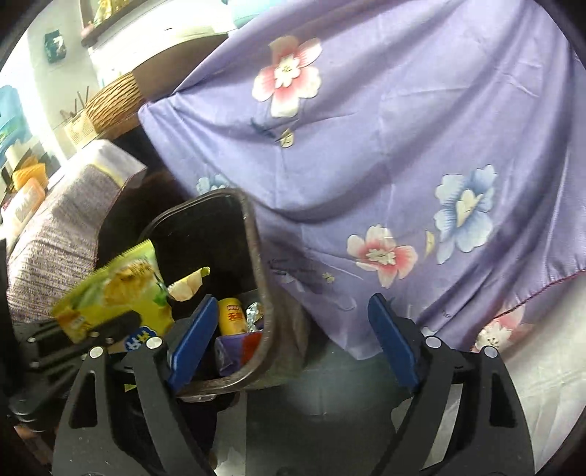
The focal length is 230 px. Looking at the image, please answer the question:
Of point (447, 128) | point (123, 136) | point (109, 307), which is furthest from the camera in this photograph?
point (123, 136)

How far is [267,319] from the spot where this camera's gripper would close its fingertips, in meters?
0.088

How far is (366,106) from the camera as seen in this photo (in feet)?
0.835

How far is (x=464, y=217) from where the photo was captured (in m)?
0.227

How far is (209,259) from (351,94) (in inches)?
15.86

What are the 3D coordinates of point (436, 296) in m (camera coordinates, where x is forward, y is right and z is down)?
(0.270, 0.205, 0.085)

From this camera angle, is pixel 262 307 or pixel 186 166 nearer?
pixel 262 307

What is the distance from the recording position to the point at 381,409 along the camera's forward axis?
462 millimetres

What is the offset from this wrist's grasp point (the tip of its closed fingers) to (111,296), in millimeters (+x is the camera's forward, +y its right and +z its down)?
(1, -144, 10)

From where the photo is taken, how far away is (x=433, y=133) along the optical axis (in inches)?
8.21

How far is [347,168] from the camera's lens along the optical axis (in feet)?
1.074

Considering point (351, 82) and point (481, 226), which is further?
point (351, 82)

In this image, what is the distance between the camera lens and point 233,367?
1.258 feet

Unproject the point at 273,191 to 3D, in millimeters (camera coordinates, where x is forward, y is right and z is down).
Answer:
(455, -41, -94)

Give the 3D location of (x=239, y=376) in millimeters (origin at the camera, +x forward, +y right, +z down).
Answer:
(167, -48, 123)

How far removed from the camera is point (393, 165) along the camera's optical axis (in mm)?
272

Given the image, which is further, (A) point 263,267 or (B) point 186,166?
(B) point 186,166

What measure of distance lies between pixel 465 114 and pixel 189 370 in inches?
12.23

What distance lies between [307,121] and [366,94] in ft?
0.376

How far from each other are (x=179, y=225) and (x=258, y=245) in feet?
0.636

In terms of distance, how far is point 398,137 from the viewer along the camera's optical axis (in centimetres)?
23.5

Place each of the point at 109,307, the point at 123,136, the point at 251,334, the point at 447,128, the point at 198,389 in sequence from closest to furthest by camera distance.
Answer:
the point at 109,307 → the point at 198,389 → the point at 447,128 → the point at 251,334 → the point at 123,136

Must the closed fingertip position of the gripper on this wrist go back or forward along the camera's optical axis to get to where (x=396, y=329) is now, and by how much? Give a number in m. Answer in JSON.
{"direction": "back", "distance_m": 0.049}

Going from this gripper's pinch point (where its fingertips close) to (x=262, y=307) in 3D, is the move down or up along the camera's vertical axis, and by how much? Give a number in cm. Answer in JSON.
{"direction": "down", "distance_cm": 3.2}

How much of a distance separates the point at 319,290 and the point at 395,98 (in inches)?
19.58

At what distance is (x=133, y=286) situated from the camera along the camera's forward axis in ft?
0.471

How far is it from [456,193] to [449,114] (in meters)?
0.101
